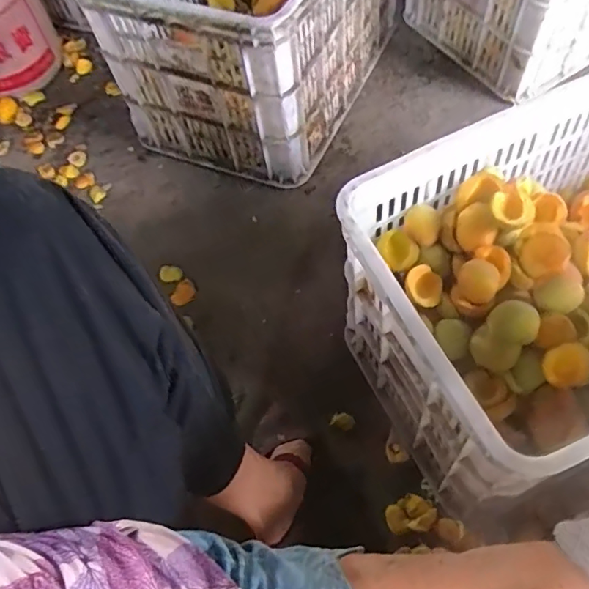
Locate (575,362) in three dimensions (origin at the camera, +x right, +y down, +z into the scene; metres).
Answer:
(0.302, 0.074, 0.538)

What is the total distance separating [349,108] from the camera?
106.6 centimetres

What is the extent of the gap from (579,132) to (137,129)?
0.741 m

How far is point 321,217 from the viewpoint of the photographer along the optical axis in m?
1.028

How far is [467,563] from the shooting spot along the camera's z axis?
243 mm

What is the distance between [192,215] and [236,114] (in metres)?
0.224

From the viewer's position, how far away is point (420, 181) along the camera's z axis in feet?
1.977

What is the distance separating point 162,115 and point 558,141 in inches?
25.26

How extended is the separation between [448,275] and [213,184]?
0.555 meters

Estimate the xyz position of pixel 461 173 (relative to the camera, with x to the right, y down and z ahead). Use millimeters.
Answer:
(196, -135, 621)

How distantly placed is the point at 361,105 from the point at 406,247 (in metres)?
0.551

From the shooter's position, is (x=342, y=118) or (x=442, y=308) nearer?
(x=442, y=308)

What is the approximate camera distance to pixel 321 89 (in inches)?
36.35

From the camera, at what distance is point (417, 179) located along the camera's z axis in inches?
23.63

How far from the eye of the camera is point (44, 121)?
1121mm

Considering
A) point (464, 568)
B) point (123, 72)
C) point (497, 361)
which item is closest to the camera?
point (464, 568)

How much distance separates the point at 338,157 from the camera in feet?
3.392

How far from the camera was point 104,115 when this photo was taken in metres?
1.071

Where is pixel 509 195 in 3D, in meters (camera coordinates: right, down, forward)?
(0.238, -0.105, 0.582)

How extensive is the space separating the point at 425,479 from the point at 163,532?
45.6cm

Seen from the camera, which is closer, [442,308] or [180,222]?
[442,308]

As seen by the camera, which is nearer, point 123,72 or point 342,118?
point 123,72

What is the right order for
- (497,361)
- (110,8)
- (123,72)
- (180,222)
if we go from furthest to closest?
1. (180,222)
2. (123,72)
3. (110,8)
4. (497,361)
